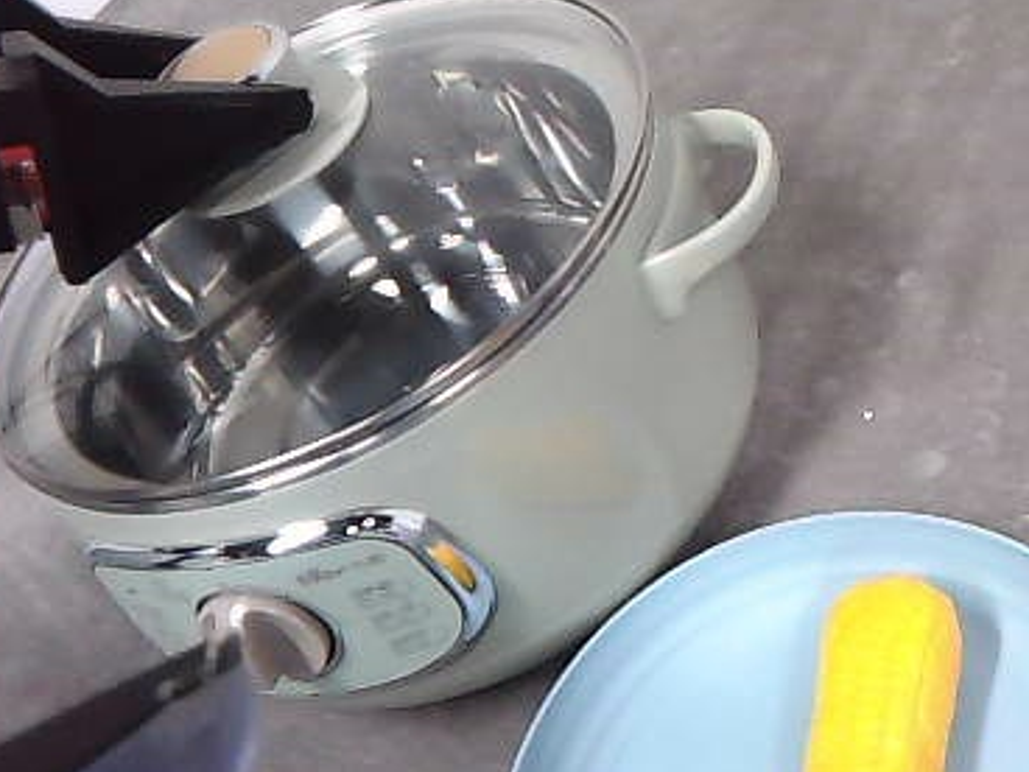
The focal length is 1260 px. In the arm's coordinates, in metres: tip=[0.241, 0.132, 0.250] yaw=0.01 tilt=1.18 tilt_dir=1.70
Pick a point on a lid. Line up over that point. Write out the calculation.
Lid: pixel (401, 261)
Going straight down, the gripper lands: below the image
Gap right in the image ≈ -0.171 m
Gap up in the image ≈ 0.332 m
Image right, in the arm's axes = (cos(yaw), sin(yaw)) = (cos(0.01), sin(0.01)) = (1.000, 0.010)
Image up, in the arm's axes = (-sin(yaw), cos(yaw)) = (-0.010, 1.000)
Move = gap right · image right + gap up · image up = -0.171 · (1.000, 0.010) + 0.332 · (-0.010, 1.000) = (-0.174, 0.330) m
New position = tip + move = (0.241, 0.132) + (-0.174, 0.330) = (0.067, 0.462) m
Distance to move = √((-0.174)² + 0.330²) = 0.373 m
Already lined up (within 0.02 m)? 0.373 ≥ 0.02, so no
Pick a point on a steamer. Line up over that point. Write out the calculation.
Steamer: pixel (596, 432)
Going straight down, the gripper lands: below the image
Gap right in the image ≈ -0.071 m
Gap up in the image ≈ 0.188 m
Image right, in the arm's axes = (cos(yaw), sin(yaw)) = (cos(0.01), sin(0.01)) = (1.000, 0.010)
Image up, in the arm's axes = (-sin(yaw), cos(yaw)) = (-0.010, 1.000)
Move = gap right · image right + gap up · image up = -0.071 · (1.000, 0.010) + 0.188 · (-0.010, 1.000) = (-0.073, 0.187) m
New position = tip + move = (0.241, 0.132) + (-0.073, 0.187) = (0.168, 0.319) m
Distance to move = √((-0.073)² + 0.187²) = 0.201 m
Already lined up (within 0.02 m)? 0.201 ≥ 0.02, so no
